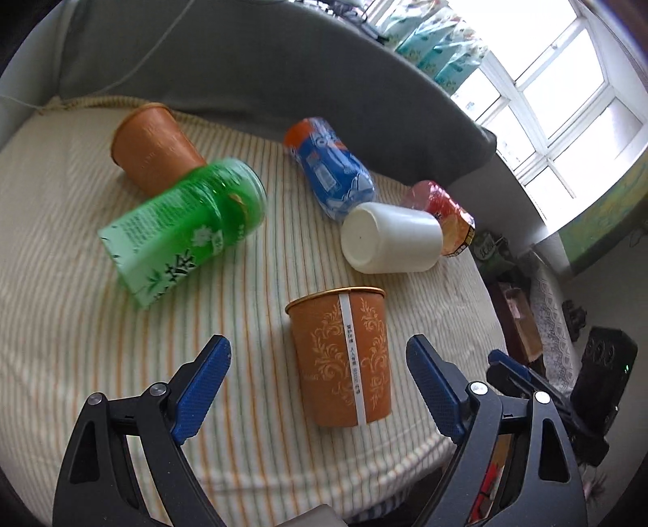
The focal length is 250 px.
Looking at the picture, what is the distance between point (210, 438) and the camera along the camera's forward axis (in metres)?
0.12

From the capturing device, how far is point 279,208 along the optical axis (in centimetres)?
25.5

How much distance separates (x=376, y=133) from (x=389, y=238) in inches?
10.58

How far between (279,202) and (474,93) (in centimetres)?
144.0

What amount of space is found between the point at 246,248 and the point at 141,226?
0.340ft

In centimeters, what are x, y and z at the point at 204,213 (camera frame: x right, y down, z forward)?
(-7.2, -3.5, 14.1)

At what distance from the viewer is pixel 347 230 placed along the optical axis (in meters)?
0.26

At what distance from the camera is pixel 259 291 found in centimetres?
19.7

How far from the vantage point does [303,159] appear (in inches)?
10.61

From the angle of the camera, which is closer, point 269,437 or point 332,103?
point 269,437

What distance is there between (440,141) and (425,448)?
0.49 meters

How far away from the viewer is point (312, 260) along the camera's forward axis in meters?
0.24

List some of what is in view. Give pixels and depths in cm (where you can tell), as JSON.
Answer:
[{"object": "blue bottle", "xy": [330, 170], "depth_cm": 24.7}, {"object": "white cup", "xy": [391, 243], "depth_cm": 21.7}, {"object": "striped cushion", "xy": [81, 324]}, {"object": "green bottle", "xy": [182, 231], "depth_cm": 13.0}, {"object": "grey backrest", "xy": [284, 73], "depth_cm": 27.0}]

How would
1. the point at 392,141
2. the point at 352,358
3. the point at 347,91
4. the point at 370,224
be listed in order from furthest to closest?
the point at 392,141, the point at 347,91, the point at 370,224, the point at 352,358

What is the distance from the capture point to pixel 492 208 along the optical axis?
58.9 cm

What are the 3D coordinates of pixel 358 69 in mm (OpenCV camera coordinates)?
(57, -293, 276)

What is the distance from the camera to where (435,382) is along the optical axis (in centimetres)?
7.9

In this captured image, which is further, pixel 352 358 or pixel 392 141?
pixel 392 141
